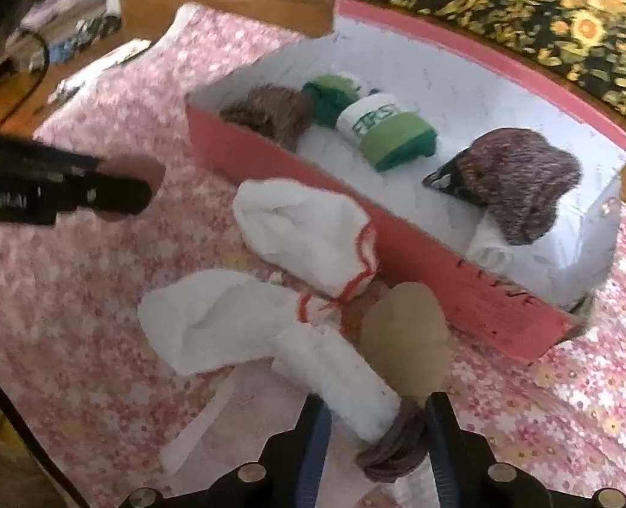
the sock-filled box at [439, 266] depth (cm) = 16.1
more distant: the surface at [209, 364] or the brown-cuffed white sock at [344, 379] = surface at [209, 364]
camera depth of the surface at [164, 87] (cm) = 34.8
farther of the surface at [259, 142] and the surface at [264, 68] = surface at [264, 68]
